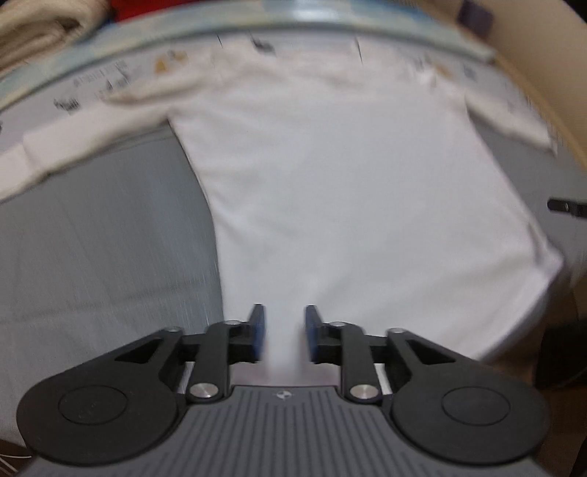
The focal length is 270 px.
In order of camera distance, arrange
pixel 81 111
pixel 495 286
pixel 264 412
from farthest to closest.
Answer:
1. pixel 81 111
2. pixel 495 286
3. pixel 264 412

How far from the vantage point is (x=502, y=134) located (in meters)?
0.367

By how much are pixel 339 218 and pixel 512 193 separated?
0.965ft

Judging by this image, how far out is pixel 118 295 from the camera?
0.609 ft

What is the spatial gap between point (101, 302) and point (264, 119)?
0.809 feet

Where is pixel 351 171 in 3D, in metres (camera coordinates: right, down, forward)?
(0.064, -0.073, 0.256)

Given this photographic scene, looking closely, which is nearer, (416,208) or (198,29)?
(416,208)

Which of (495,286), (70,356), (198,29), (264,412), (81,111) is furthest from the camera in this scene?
(198,29)

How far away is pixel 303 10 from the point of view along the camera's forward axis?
0.498 meters

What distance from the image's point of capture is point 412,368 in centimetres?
6.7

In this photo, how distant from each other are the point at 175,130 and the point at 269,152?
11.4cm

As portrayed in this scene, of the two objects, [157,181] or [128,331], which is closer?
[128,331]

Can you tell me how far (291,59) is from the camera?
364 mm

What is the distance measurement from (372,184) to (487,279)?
0.156 m

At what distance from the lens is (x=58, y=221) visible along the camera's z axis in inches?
8.11

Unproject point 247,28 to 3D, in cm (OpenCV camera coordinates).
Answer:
(-8.1, -45.1, 43.3)

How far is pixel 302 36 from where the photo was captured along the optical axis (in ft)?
1.410

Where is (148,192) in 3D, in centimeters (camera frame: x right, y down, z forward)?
(-12.9, -5.0, 23.0)

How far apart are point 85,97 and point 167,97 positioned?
0.168 metres

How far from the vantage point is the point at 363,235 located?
0.735 ft

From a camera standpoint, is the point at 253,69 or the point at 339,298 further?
the point at 253,69

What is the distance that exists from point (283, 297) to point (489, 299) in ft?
0.675

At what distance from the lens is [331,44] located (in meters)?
0.420
